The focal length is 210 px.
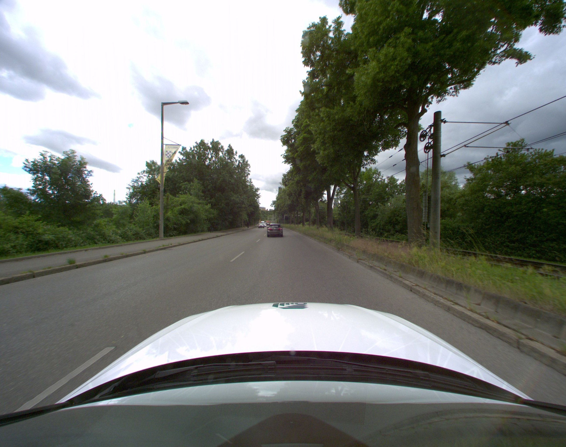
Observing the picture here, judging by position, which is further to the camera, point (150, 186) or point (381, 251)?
point (150, 186)

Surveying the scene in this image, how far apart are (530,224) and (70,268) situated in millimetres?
28872

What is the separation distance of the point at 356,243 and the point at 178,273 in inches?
291

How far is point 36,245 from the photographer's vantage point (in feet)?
31.7

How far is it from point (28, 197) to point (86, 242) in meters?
3.76

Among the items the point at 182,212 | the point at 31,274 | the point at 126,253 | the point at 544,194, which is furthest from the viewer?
the point at 182,212

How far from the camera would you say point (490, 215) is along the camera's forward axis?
19179 mm

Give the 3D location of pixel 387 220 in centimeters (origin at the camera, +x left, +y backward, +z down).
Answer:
(-1656, -3496, -21)

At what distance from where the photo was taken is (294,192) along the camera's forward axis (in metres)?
24.1

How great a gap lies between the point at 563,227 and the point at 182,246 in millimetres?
25423

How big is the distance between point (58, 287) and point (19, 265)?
3.49m

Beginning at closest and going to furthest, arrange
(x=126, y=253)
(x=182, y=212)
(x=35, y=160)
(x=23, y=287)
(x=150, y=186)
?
(x=23, y=287) < (x=126, y=253) < (x=35, y=160) < (x=182, y=212) < (x=150, y=186)

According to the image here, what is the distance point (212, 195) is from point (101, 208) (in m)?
26.6

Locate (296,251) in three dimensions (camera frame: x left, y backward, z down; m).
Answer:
(-0.50, -11.16, 1.52)

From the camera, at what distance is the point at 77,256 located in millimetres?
8607

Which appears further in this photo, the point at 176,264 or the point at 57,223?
the point at 57,223

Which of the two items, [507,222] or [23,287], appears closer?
[23,287]

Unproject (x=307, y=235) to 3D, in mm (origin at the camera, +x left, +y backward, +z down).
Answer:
(-2316, -23955, 1457)

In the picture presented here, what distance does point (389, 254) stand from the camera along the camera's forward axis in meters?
7.18

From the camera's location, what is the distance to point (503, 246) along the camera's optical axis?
17.7 metres

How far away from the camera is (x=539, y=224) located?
50.4 feet

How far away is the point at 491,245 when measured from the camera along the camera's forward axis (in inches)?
726

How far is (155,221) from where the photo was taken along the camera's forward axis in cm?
1930
